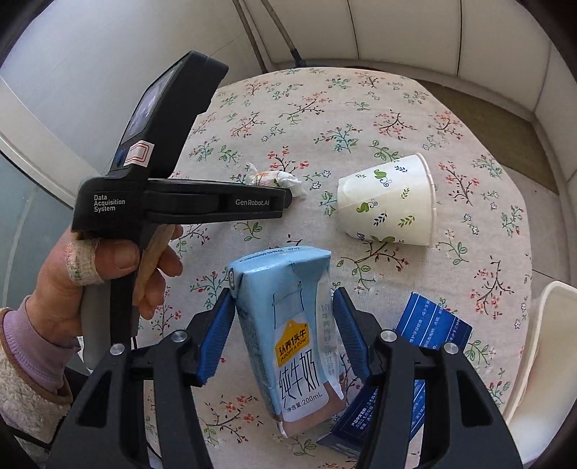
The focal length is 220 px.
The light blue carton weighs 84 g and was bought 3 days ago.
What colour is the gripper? The gripper is black.
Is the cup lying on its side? Yes, it is.
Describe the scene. A hand holds a black device at the left, and black gripper fingers reach in from the bottom of the photo. On a table with a floral cloth are a light blue carton, a dark blue box, a white cup with a leaf pattern lying on its side, and a crumpled white tissue.
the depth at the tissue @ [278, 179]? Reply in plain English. Looking through the camera, the tissue @ [278, 179] is about 206 millimetres away.
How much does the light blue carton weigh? The light blue carton weighs 84 g.
